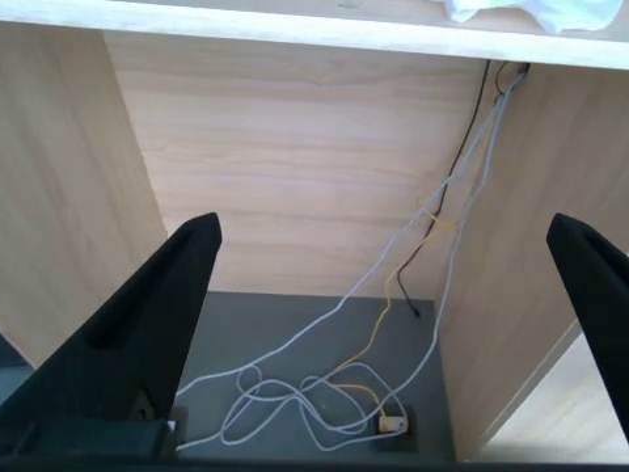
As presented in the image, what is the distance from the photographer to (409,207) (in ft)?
3.599

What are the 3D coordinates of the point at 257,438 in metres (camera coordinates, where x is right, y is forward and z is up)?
(-0.137, 1.095, -0.498)

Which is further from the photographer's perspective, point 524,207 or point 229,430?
point 229,430

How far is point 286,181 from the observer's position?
3.508 feet

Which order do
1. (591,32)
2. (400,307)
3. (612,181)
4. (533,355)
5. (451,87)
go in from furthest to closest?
(400,307)
(451,87)
(533,355)
(612,181)
(591,32)

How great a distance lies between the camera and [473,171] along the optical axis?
3.267ft

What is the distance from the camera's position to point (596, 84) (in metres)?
0.569

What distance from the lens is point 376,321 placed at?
1.284 meters

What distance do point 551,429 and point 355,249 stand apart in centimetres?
62.2

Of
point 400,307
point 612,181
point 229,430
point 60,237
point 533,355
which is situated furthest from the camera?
point 400,307

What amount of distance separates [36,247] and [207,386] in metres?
0.606

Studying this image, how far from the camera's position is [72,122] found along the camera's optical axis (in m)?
0.798

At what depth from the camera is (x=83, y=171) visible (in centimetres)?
83.3

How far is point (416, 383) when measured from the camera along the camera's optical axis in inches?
46.20

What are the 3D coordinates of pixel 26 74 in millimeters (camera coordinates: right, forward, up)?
(-409, 692, 231)

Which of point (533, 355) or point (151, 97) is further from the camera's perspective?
point (151, 97)

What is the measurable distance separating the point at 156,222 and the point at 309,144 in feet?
1.422

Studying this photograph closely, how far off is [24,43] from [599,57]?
72.9cm

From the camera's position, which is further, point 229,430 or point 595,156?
point 229,430

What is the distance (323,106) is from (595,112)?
0.515m

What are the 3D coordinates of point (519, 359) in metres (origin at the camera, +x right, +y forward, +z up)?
(0.358, 0.746, -0.218)

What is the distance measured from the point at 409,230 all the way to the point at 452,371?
380mm

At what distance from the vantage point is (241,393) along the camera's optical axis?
1.166m
